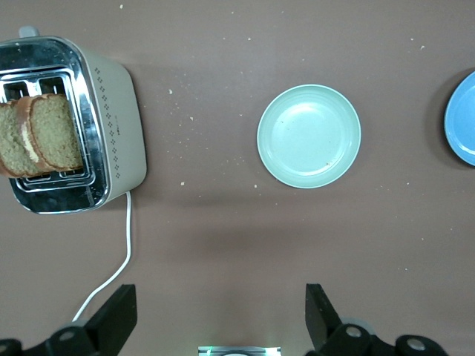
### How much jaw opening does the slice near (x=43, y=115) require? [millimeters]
74mm

